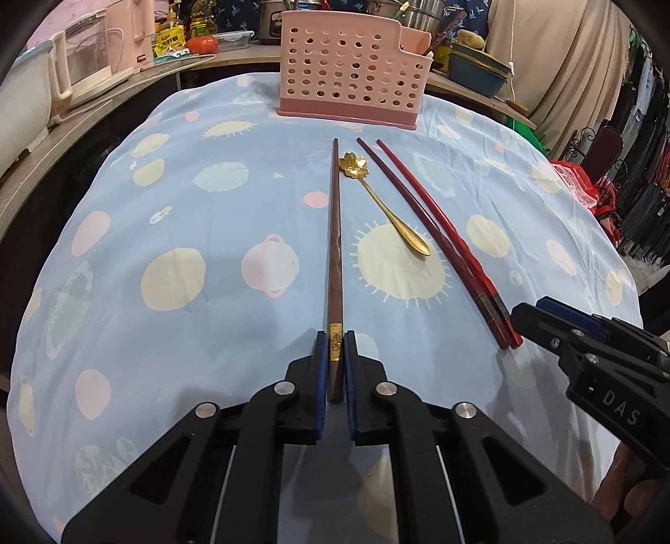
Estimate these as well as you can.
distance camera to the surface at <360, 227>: 17.7 cm
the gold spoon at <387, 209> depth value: 19.1 cm
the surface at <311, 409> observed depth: 6.9 cm
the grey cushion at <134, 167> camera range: Can't see any grey cushion
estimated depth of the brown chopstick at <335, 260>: 15.6 cm
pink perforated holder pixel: <351, 70>
